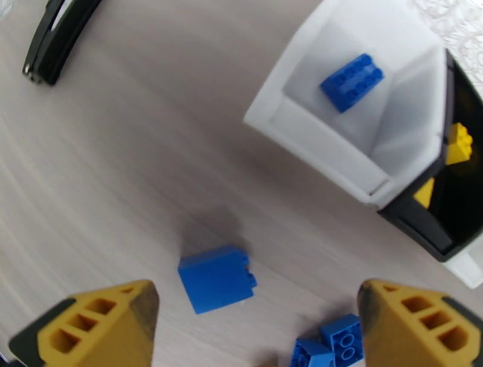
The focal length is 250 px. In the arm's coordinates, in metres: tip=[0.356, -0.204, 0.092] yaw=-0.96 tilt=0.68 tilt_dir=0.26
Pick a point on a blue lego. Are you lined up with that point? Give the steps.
Blue lego: pixel (216, 279)
Spot straight below the gripper: (232, 271)
Error right in the image: about -0.010 m
Error up in the image: about -0.005 m
Image right, in the arm's axes = (cos(yaw), sin(yaw)) = (cos(-0.96), sin(-0.96)) = (0.574, -0.819)
Image up, in the arm's axes = (-sin(yaw), cos(yaw)) = (0.819, 0.574)
Move = error right * image right + error up * image up = -0.010 * (0.574, -0.819) + (-0.005) * (0.819, 0.574) = (-0.010, 0.005) m
Target = tip + move = (0.356, -0.204) + (-0.010, 0.005) = (0.346, -0.199) m
Distance to move = sqrt((-0.010)^2 + 0.005^2) = 0.011 m
Lined up (within 0.02 m)? 0.011 < 0.02, so yes
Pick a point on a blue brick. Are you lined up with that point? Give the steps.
Blue brick: pixel (352, 81)
Spot straight below the gripper: (232, 271)
Error right in the image: about 0.101 m
Error up in the image: about 0.143 m
Image right, in the arm's axes = (cos(yaw), sin(yaw)) = (cos(-0.96), sin(-0.96)) = (0.574, -0.819)
Image up, in the arm's axes = (-sin(yaw), cos(yaw)) = (0.819, 0.574)
Move = error right * image right + error up * image up = 0.101 * (0.574, -0.819) + 0.143 * (0.819, 0.574) = (0.175, -0.001) m
Target = tip + move = (0.356, -0.204) + (0.175, -0.001) = (0.531, -0.205) m
Distance to move = sqrt(0.175^2 + (-0.001)^2) = 0.175 m
Lined up (within 0.02 m)? 0.175 >= 0.02, so no
